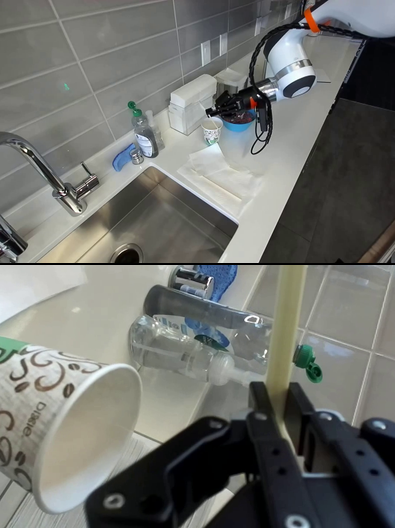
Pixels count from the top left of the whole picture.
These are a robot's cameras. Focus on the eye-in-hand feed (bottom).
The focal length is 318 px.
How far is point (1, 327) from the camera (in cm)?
22.1
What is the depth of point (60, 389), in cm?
15.5
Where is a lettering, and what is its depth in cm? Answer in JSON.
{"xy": [34, 419], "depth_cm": 14.9}
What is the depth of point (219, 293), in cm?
47.7
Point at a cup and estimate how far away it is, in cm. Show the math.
Location: (28, 393)
Opposite edges: (15, 481), (45, 347)
Span in pixels = √((45 − 15)² + (481 − 347)²) = 137 px
Real span ≈ 7.3 cm
Distance = focal length × real span / span in pixels = 318 × 7.3 / 137 = 16.9 cm
